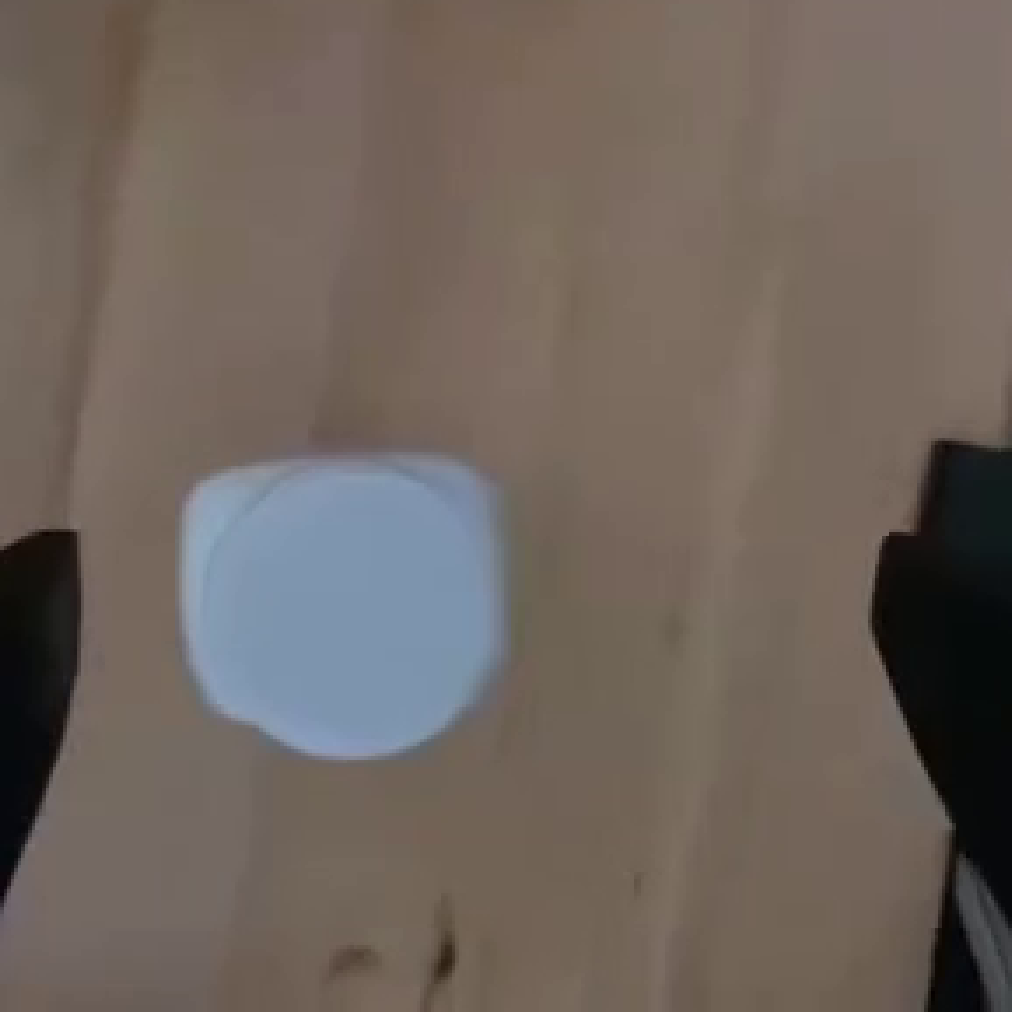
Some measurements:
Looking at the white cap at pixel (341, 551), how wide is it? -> roughly 4.2 centimetres
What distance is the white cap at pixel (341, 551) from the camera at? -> roughly 14.9 centimetres
